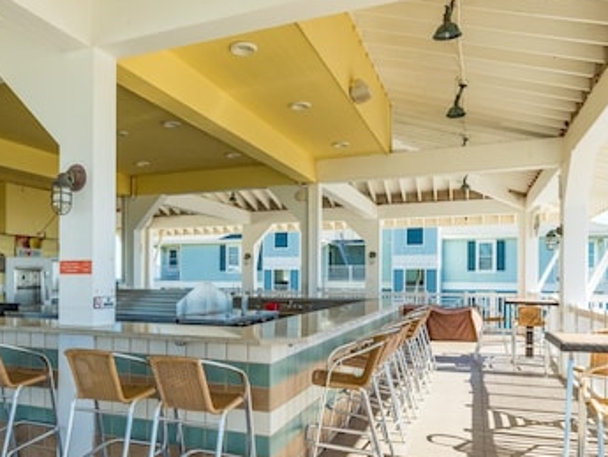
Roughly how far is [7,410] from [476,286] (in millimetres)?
17122

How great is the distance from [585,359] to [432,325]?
3.79 meters

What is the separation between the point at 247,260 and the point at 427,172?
20.6ft

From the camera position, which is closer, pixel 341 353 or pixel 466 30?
pixel 341 353

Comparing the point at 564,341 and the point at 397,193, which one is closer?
the point at 564,341

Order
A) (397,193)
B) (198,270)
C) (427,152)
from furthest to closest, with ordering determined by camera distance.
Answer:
(198,270) → (397,193) → (427,152)

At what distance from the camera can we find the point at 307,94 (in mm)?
5373

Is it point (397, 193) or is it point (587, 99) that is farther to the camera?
point (397, 193)

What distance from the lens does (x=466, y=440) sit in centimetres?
452

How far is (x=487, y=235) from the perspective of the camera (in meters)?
18.5

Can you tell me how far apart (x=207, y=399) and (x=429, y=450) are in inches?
88.4

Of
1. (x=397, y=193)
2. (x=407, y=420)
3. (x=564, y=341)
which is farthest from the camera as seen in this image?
(x=397, y=193)

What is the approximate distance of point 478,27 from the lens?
210 inches

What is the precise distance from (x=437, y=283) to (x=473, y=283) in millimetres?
1096

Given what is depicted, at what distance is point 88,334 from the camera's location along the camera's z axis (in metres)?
3.37

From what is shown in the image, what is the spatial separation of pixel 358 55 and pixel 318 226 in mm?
3269

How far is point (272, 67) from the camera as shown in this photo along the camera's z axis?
470cm

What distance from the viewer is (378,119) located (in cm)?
730

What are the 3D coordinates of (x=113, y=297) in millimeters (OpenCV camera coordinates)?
(-1324, 478, 3751)

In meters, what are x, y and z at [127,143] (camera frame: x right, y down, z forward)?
(-2.37, -1.13, 7.34)

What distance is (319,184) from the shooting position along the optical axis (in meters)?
8.54

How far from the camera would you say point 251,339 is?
3.08 metres

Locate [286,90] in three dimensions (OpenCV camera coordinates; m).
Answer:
(-0.18, -1.27, 5.27)
